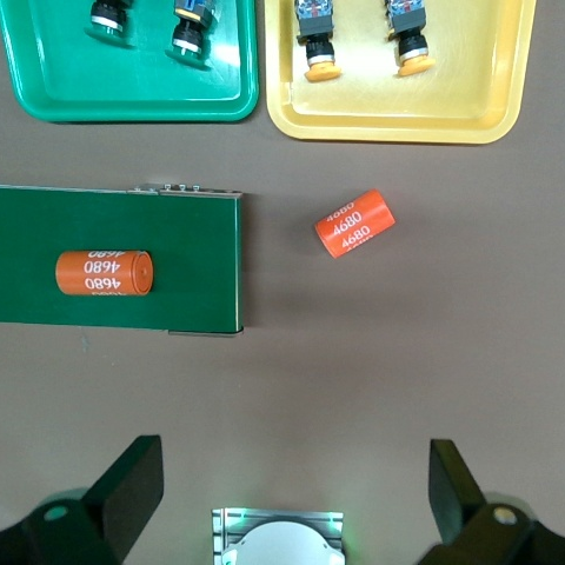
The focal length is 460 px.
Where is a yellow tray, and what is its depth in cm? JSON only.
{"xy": [467, 72], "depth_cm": 48.7}
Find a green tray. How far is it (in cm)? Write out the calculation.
Pixel: (57, 81)
Endpoints: (7, 61), (257, 61)
Apparent size = 257 - 7 = 250 px
Actual size: about 25.2 cm
Depth = focal length * actual size / apparent size = 460 * 25.2 / 250 = 46.4 cm
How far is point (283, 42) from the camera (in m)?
0.47
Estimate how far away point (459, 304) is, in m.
0.57
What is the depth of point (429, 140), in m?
0.49
